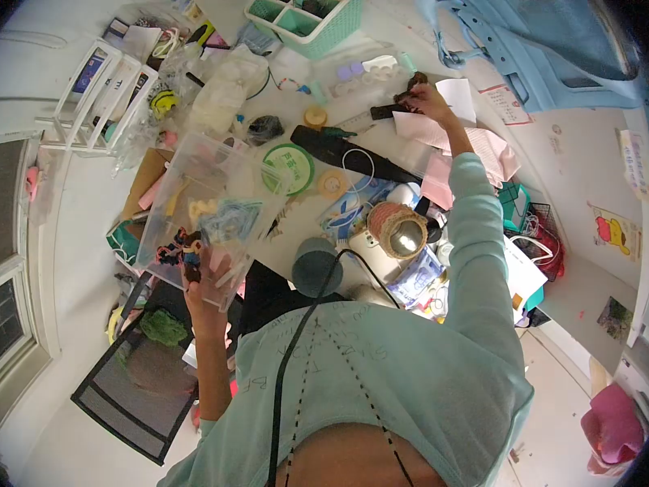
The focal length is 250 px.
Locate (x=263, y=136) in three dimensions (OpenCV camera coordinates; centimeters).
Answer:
(-11.6, -20.7, 43.8)

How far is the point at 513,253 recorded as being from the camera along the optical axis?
508 millimetres

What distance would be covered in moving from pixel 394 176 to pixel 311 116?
0.211 meters

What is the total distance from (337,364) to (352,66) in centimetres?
51.1

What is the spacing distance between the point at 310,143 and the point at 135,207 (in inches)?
14.30

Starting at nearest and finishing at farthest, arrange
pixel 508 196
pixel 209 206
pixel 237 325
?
1. pixel 209 206
2. pixel 508 196
3. pixel 237 325

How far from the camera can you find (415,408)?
17.0 centimetres

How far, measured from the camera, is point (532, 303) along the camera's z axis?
532 mm

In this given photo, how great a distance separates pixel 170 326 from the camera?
851mm

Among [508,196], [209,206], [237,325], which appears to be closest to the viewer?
[209,206]

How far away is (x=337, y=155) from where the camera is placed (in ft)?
1.604

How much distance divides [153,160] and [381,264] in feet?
1.686

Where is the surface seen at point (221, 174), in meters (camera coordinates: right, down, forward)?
(-0.216, -0.148, 0.482)

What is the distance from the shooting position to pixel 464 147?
0.351 meters

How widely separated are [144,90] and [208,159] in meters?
0.229

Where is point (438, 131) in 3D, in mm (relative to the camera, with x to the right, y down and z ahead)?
(251, -247, 465)

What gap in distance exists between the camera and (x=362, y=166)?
50.0cm

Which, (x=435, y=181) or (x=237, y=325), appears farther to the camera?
(x=237, y=325)

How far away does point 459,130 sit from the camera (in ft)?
1.146

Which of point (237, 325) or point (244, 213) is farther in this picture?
point (237, 325)

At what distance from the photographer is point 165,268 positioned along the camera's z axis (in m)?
0.320

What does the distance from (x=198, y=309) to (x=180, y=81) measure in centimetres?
44.8

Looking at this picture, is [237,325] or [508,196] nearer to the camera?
[508,196]
